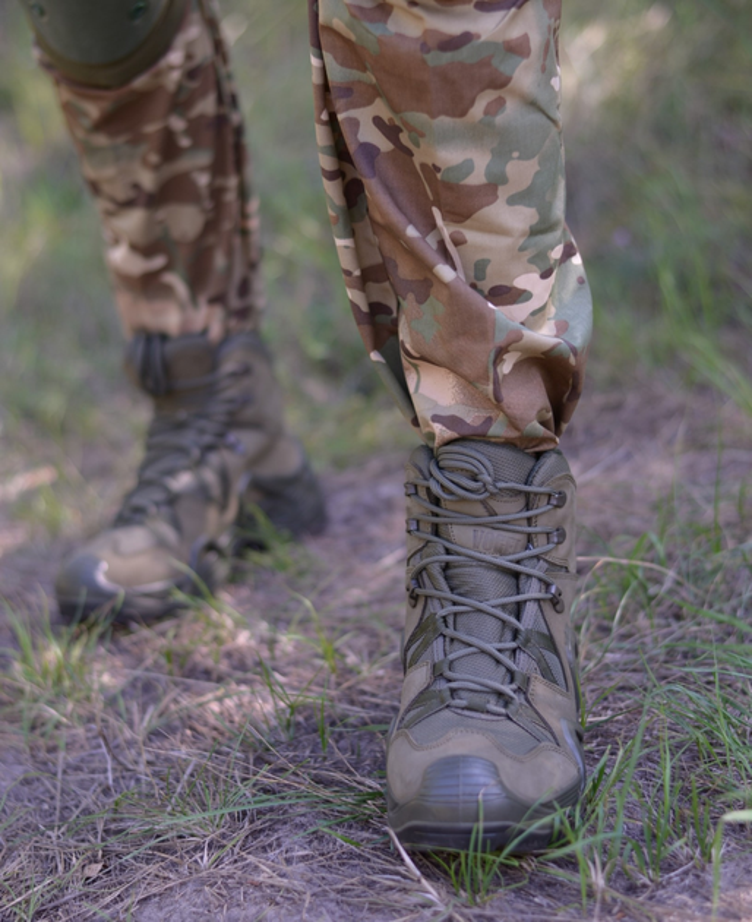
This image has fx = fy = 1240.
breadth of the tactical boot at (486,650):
4.0 inches
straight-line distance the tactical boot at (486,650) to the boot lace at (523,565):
2.3 inches
